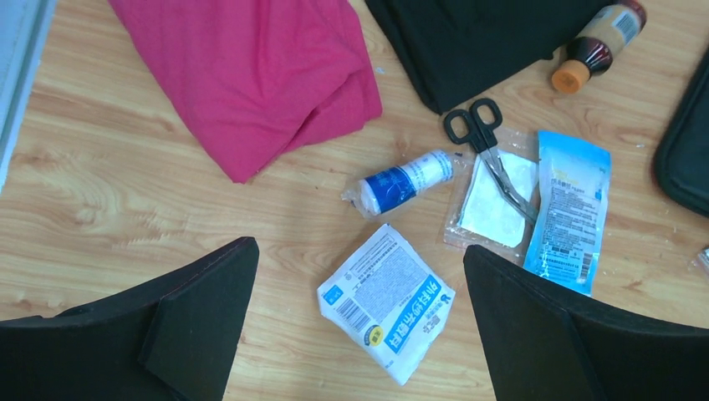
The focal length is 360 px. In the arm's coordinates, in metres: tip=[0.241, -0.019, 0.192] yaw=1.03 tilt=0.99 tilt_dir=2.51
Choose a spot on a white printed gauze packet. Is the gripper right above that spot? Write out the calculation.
White printed gauze packet: pixel (385, 298)
Where the gripper would land: (332, 245)
Error right in the picture ≈ 0.046 m
Error up in the picture ≈ -0.044 m
Picture right, in the arm's axes = (cos(yaw), sin(yaw)) = (cos(1.03), sin(1.03)) = (0.515, 0.857)
Picture up, in the arm's axes = (-sin(yaw), cos(yaw)) = (-0.857, 0.515)
Move = error right × picture right + error up × picture up = 0.046 × (0.515, 0.857) + (-0.044) × (-0.857, 0.515) = (0.061, 0.017) m
Goal = tip + move = (0.241, -0.019) + (0.061, 0.017) = (0.302, -0.002) m
Distance to move = √(0.061² + 0.017²) = 0.063 m
Lined up (within 0.02 m)? 0.063 ≥ 0.02, so no
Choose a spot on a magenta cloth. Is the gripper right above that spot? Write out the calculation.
Magenta cloth: pixel (259, 64)
Where the gripper would land: (332, 245)
Error right in the picture ≈ -0.070 m
Error up in the picture ≈ 0.155 m
Picture right, in the arm's axes = (cos(yaw), sin(yaw)) = (cos(1.03), sin(1.03)) = (0.515, 0.857)
Picture up, in the arm's axes = (-sin(yaw), cos(yaw)) = (-0.857, 0.515)
Move = error right × picture right + error up × picture up = -0.070 × (0.515, 0.857) + 0.155 × (-0.857, 0.515) = (-0.169, 0.020) m
Goal = tip + move = (0.241, -0.019) + (-0.169, 0.020) = (0.072, 0.001) m
Distance to move = √((-0.169)² + 0.020²) = 0.170 m
Lined up (within 0.02 m)? 0.170 ≥ 0.02, so no
